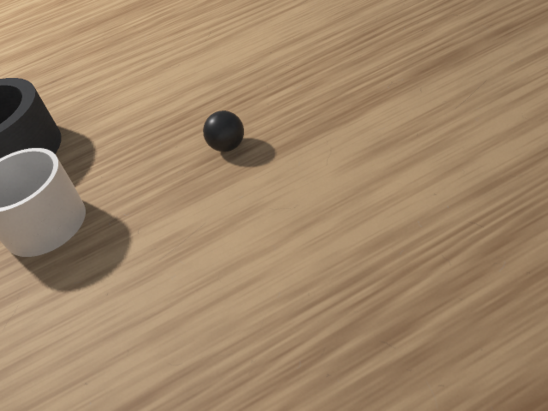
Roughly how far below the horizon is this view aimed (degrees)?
44
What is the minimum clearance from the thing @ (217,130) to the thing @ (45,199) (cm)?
10.3
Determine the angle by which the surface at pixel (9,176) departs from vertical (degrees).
0
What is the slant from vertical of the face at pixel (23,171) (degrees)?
1
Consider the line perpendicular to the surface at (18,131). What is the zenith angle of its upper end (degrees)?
90
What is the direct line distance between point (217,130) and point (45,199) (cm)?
13.0
